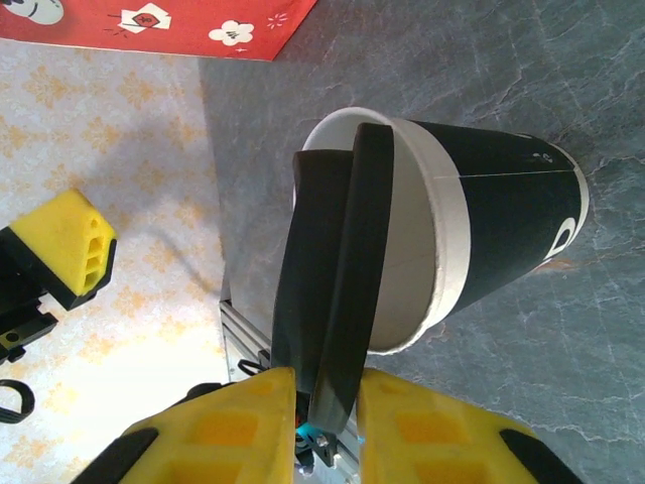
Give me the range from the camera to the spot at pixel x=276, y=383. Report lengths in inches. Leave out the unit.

3.2

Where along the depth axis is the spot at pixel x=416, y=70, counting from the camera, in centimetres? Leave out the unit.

24.7

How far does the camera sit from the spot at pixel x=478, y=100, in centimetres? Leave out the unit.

21.3

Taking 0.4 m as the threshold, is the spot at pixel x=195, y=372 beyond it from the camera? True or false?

True

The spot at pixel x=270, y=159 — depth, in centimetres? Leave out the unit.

45.8

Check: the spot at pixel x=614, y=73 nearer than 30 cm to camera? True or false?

True

